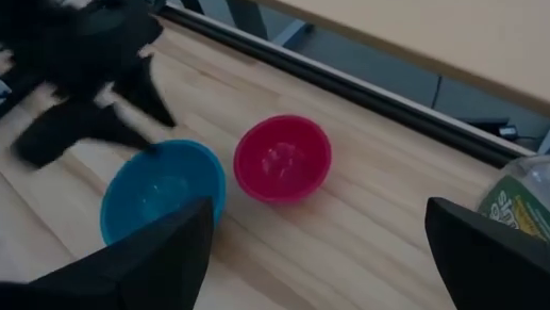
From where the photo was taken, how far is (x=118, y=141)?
32.9 centimetres

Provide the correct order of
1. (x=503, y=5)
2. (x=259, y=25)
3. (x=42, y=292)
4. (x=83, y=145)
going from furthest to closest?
(x=259, y=25) > (x=83, y=145) > (x=503, y=5) > (x=42, y=292)

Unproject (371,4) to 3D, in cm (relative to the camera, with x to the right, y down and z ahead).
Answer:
(14.6, -22.6, 51.3)

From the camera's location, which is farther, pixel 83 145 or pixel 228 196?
pixel 83 145

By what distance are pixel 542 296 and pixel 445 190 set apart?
362mm

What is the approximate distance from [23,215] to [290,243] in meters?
0.40

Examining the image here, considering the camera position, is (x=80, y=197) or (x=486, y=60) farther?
(x=80, y=197)

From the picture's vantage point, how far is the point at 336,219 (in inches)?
16.01

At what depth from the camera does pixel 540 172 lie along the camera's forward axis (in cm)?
24.3

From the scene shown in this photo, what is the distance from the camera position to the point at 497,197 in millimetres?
297

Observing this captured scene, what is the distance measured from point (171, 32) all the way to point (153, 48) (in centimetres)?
4.6

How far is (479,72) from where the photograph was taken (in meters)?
0.41

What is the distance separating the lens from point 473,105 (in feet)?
3.98

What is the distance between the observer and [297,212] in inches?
16.62

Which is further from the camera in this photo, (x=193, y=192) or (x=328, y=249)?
(x=193, y=192)

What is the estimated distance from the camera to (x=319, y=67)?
51.0 cm

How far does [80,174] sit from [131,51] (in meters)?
0.29

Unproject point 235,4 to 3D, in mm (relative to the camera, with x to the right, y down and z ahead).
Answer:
(-155, -592, 1363)

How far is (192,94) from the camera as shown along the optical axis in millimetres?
559

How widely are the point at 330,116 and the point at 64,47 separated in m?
0.32

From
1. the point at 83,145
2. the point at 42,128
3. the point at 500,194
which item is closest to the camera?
the point at 42,128

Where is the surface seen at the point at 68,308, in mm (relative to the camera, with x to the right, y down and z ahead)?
(-28, 21, 48)

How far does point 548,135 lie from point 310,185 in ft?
3.74
